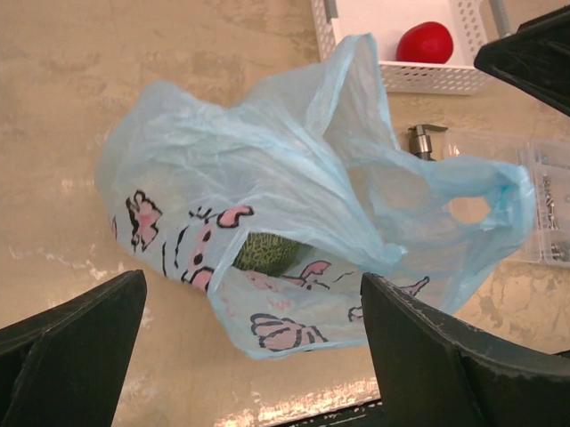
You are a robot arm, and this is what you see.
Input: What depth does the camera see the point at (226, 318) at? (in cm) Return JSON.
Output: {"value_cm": 22.5}
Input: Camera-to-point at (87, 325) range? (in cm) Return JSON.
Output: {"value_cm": 9.9}
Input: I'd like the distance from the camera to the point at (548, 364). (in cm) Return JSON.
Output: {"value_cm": 6.9}
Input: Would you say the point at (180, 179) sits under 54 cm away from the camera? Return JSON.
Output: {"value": true}
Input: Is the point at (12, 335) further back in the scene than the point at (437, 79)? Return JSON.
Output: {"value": false}
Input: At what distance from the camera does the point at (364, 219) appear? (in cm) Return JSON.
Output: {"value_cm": 23.8}
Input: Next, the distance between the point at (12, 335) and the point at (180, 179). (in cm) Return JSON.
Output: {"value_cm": 17.5}
